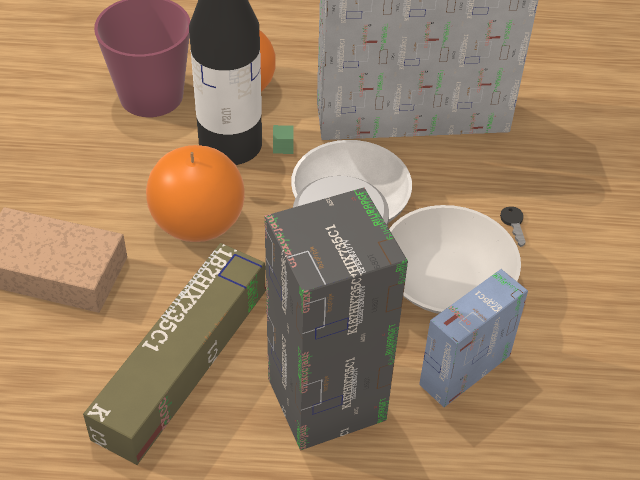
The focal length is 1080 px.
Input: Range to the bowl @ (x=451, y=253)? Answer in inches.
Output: 37.0 in
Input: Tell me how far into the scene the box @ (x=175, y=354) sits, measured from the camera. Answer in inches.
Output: 32.4 in
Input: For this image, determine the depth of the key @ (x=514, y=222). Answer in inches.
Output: 38.0 in
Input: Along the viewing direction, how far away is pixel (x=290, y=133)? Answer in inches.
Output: 39.8 in
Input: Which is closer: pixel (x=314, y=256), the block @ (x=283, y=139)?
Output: pixel (x=314, y=256)
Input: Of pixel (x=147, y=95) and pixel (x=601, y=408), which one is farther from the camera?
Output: pixel (x=147, y=95)
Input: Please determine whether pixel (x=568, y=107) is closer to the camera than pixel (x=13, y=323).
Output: no
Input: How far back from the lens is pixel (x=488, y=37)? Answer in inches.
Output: 37.5 in
